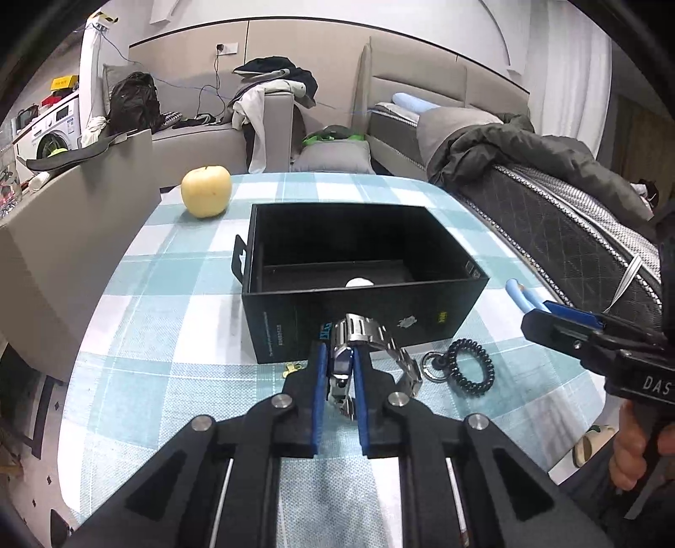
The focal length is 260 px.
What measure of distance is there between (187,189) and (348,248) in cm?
22.5

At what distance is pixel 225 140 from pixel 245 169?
0.196 m

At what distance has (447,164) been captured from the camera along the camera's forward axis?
74.6 cm

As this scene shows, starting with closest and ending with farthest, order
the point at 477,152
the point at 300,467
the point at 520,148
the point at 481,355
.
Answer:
the point at 300,467 < the point at 481,355 < the point at 520,148 < the point at 477,152

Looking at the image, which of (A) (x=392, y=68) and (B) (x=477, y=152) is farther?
(A) (x=392, y=68)

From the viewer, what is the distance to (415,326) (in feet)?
0.620

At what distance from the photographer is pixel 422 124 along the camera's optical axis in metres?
0.875

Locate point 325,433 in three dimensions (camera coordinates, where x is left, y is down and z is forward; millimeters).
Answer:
(7, 94, 148)

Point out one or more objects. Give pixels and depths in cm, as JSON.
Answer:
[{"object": "yellow apple", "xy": [207, 191], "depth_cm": 28.9}, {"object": "bed", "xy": [549, 219], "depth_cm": 48.6}, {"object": "sofa", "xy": [190, 139], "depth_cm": 98.7}, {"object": "open black box", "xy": [363, 304], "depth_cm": 15.8}, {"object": "silver metal watch", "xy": [371, 337], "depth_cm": 11.8}]

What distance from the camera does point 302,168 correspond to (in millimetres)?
1369

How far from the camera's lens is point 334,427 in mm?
152

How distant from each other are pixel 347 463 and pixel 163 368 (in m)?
0.150

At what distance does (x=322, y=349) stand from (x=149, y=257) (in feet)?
0.887

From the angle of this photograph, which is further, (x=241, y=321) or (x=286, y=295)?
(x=241, y=321)

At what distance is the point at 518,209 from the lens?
0.586 meters

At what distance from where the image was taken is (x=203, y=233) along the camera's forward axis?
0.982 ft

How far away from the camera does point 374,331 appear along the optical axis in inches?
4.84

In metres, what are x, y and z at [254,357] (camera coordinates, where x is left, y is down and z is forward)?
(0.063, 0.053, 0.185)
